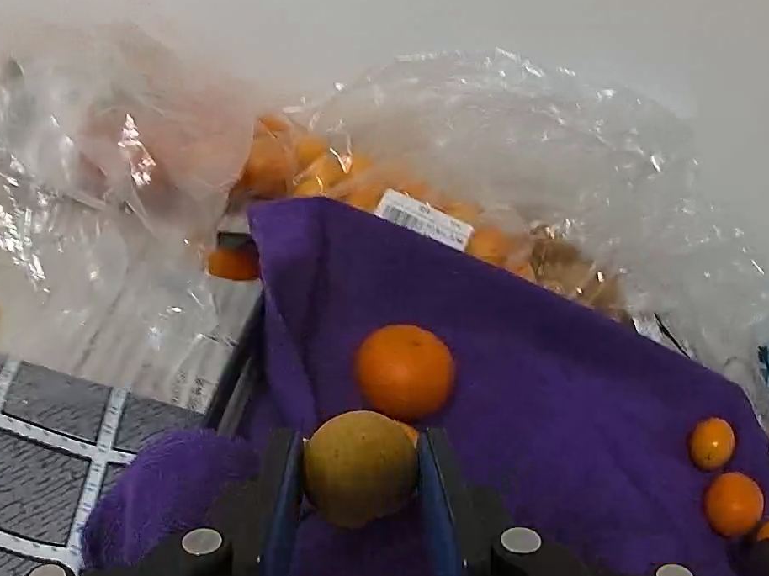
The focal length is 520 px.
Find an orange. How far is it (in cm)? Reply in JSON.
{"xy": [405, 372], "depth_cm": 20.1}
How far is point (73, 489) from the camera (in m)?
0.140
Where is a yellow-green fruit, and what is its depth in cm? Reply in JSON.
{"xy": [361, 466], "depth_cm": 10.6}
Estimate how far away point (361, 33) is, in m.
0.332
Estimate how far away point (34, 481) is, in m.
0.136
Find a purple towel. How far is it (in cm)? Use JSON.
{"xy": [544, 401], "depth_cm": 25.8}
